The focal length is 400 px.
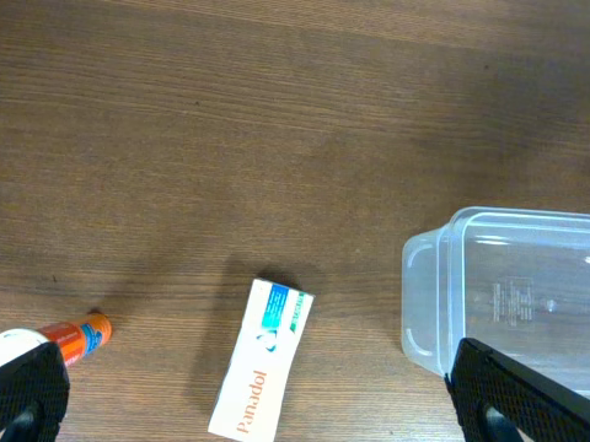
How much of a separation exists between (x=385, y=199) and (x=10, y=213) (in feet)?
1.074

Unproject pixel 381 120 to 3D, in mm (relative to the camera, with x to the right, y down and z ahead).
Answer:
(83, -97, 393)

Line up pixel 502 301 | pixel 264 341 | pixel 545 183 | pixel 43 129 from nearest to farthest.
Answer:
1. pixel 264 341
2. pixel 43 129
3. pixel 502 301
4. pixel 545 183

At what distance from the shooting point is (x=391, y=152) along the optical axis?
1.278ft

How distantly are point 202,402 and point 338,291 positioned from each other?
148 mm

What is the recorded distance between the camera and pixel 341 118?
0.385 m

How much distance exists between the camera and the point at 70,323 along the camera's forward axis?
247 millimetres

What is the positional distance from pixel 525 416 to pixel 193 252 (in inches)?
11.55

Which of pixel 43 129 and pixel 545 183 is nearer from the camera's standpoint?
pixel 43 129

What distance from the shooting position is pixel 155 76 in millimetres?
355

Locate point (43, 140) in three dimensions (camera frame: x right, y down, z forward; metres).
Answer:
(-0.217, -0.070, 0.326)

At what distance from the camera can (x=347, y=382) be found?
0.347 meters

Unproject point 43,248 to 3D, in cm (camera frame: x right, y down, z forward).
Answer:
(-20.8, 2.3, 31.3)

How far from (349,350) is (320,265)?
0.078m

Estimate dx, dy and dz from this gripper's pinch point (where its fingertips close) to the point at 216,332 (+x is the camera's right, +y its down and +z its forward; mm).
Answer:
(-57, 60, 236)

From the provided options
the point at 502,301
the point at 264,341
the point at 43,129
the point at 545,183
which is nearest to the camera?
the point at 264,341

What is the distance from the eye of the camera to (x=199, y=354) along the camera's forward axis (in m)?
0.325

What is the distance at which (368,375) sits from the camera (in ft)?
1.153

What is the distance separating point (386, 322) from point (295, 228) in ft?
0.381

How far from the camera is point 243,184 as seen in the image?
1.167ft

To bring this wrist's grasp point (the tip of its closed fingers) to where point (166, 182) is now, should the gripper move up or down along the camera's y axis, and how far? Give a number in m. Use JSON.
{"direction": "up", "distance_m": 0.068}

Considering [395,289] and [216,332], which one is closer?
[216,332]

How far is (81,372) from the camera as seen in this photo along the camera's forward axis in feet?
0.999

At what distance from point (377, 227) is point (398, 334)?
9.7cm

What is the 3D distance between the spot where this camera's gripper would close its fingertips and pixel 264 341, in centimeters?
22.1

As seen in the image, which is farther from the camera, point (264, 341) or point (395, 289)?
point (395, 289)

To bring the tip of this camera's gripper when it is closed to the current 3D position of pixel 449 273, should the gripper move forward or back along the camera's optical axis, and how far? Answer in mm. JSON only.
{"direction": "forward", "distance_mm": 189}
